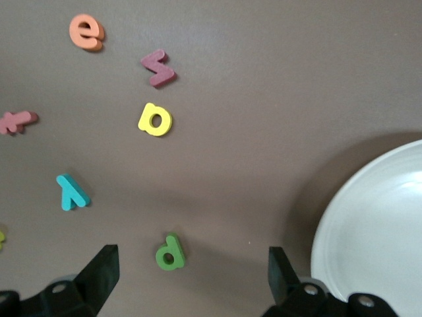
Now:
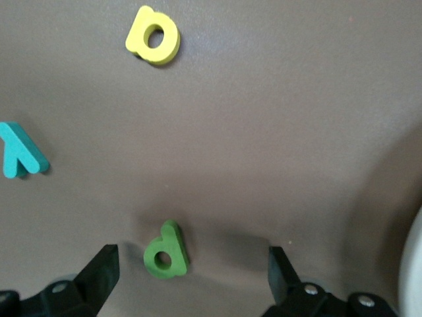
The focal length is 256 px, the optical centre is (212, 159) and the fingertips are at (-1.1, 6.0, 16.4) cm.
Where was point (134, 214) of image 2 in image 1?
[148, 229]
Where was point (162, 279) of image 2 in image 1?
[168, 270]
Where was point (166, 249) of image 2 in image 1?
[170, 251]
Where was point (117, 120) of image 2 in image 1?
[133, 170]
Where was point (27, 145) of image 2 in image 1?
[76, 189]
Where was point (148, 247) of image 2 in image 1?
[158, 250]
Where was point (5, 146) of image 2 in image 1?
[62, 190]
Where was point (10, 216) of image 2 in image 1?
[66, 235]
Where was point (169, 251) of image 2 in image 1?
[172, 253]
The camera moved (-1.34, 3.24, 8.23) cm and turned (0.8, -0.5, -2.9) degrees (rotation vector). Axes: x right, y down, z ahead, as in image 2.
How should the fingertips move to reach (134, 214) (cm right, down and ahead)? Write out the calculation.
Same point in image 1: (148, 229)
Lens distortion: small, but the point shifts too little to triangulate reliably
Estimated depth ~ 15.5 cm
Right of the camera = (x - centre x) * depth / focal length = (134 - 212) * 15.5 / 256 = -4.7 cm
Down from the camera = (y - centre y) * depth / focal length = (214 - 159) * 15.5 / 256 = 3.3 cm
From the fingertips = (right, down, depth) - fingertips = (-4.7, 3.3, 15.5) - (-1.1, 6.0, 16.4) = (-3.6, -2.7, -0.9) cm
Between the fingers? no
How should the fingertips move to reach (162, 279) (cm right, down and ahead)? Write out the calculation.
Same point in image 1: (168, 270)
Lens distortion: small
Without the rotation = (168, 270) rotated by (-0.8, 0.5, 2.9) degrees = (164, 272)
Parallax in y = 272 - 279 = -7 px, too small to triangulate
Estimated depth ~ 16.0 cm
Right of the camera = (x - centre x) * depth / focal length = (162 - 212) * 16.0 / 256 = -3.1 cm
Down from the camera = (y - centre y) * depth / focal length = (279 - 159) * 16.0 / 256 = 7.5 cm
From the fingertips = (right, down, depth) - fingertips = (-3.1, 7.5, 16.0) - (-1.1, 6.0, 16.4) = (-2.0, 1.5, -0.4) cm
Between the fingers? maybe
